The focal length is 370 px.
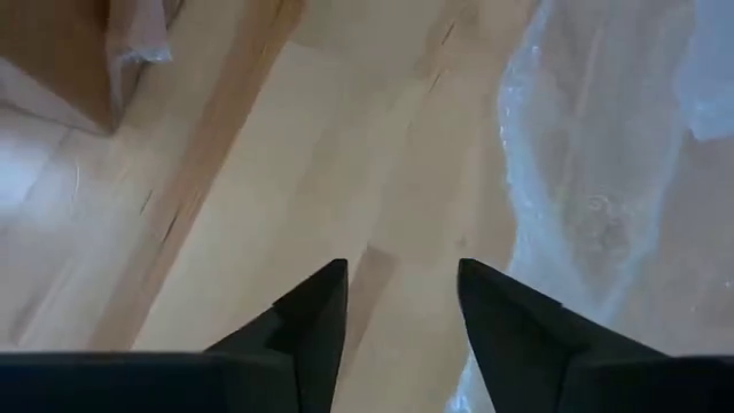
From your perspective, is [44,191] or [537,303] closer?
[537,303]

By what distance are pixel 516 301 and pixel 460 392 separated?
0.14 m

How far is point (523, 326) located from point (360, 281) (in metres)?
0.14

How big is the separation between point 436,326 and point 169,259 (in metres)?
0.15

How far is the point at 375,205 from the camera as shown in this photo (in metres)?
0.21

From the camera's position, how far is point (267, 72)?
0.757 feet

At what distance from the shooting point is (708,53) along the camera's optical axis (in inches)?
9.89

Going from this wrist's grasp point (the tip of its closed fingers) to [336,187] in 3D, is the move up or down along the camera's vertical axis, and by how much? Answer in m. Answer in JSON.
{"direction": "up", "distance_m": 0.033}

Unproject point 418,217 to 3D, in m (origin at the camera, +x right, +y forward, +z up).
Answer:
(0.027, 0.213, -0.004)

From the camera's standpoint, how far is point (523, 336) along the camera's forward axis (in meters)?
0.07

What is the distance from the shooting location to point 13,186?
0.20 metres

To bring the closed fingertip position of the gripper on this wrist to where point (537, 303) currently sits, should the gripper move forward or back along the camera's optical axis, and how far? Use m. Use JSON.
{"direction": "back", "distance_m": 0.034}

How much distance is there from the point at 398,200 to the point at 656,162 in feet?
0.54

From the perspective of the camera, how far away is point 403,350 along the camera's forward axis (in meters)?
0.20

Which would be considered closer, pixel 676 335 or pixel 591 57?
pixel 676 335

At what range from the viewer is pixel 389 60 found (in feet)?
0.78

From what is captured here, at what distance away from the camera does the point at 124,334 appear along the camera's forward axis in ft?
0.62

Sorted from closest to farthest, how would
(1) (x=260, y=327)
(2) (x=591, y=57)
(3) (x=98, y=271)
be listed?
(1) (x=260, y=327), (3) (x=98, y=271), (2) (x=591, y=57)

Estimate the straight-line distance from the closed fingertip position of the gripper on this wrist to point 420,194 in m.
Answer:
0.11

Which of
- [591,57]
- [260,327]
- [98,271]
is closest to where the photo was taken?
[260,327]

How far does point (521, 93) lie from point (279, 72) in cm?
15.4

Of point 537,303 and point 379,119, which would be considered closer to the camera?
point 537,303

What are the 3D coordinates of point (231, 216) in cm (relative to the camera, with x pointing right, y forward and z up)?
(-7.8, 20.8, -0.3)

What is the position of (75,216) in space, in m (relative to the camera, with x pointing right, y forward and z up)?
(-0.163, 0.203, -0.003)

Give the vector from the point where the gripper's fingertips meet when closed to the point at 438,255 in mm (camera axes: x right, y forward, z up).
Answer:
(28, 98, -6)

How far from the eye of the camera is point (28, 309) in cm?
19.1

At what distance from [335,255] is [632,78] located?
0.23 m
